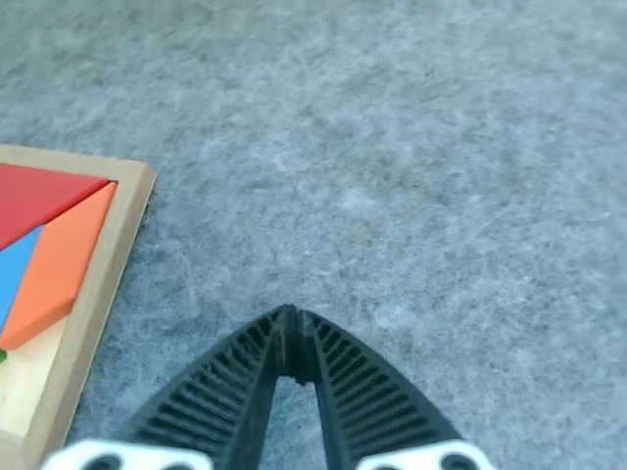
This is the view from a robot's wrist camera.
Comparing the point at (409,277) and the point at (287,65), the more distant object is the point at (287,65).
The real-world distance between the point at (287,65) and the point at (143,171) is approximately 7.5 cm.
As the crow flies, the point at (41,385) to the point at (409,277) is 13.9 cm.
